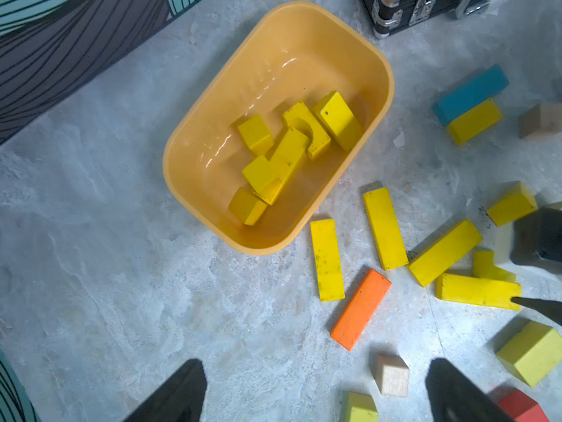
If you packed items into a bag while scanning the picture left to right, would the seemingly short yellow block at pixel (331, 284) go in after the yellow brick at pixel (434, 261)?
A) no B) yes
A) no
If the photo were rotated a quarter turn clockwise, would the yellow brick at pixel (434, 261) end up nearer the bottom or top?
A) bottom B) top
A) bottom
